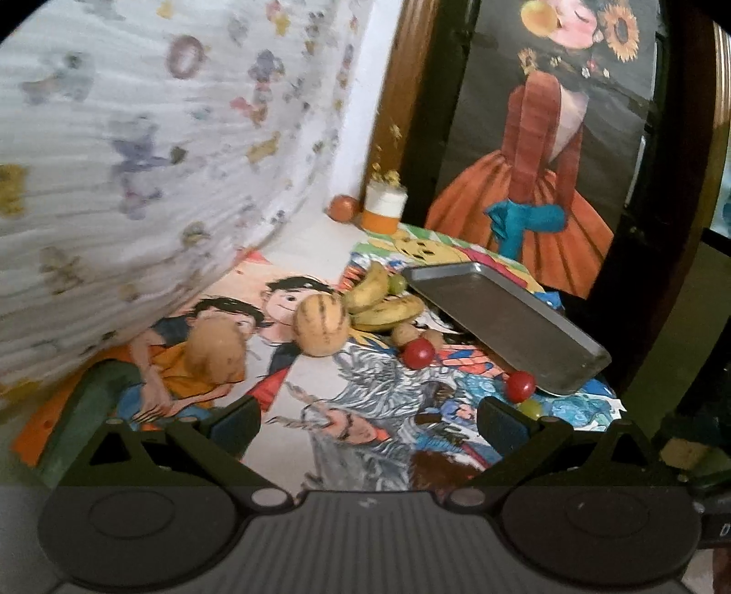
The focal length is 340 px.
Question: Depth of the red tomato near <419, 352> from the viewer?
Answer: approx. 30.1cm

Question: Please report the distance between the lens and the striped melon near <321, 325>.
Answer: approx. 26.7cm

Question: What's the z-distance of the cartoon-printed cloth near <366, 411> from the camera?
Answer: approx. 24.5cm

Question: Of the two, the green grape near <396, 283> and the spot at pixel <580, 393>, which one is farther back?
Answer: the green grape near <396, 283>

